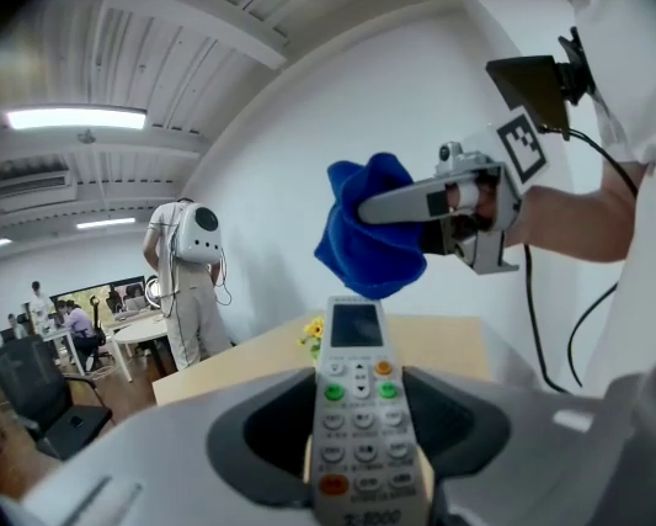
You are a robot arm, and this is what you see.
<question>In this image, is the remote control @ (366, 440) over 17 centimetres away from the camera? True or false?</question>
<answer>false</answer>
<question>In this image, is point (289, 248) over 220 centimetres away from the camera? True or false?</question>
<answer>false</answer>
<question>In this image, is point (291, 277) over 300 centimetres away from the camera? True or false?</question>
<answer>false</answer>
